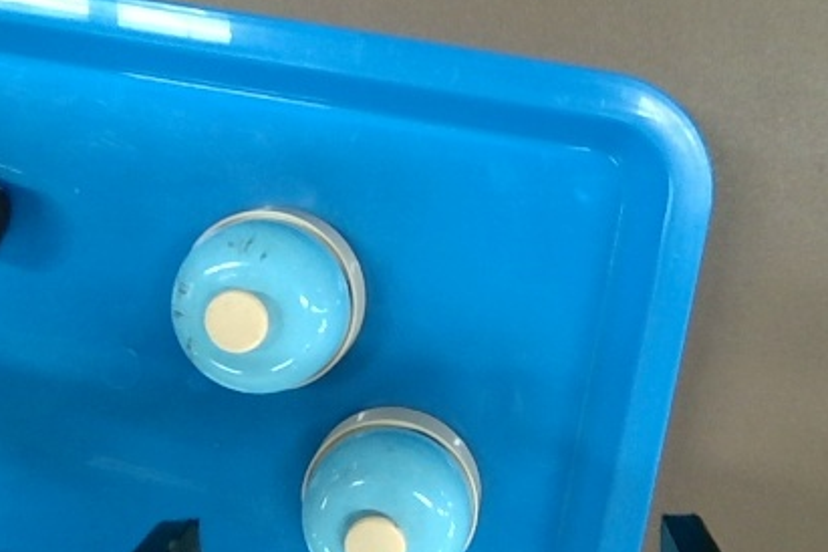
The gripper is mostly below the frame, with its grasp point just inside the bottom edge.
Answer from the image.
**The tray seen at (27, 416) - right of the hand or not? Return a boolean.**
False

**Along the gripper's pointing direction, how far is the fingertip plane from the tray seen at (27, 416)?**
Something like 131 mm.

